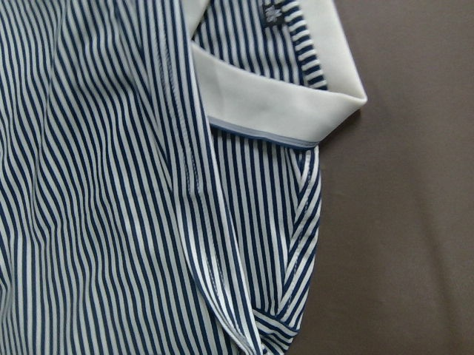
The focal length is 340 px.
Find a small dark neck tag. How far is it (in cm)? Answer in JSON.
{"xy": [274, 18], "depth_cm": 22.3}
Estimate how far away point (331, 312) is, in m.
0.221
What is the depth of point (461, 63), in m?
0.205
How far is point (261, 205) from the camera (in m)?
0.224
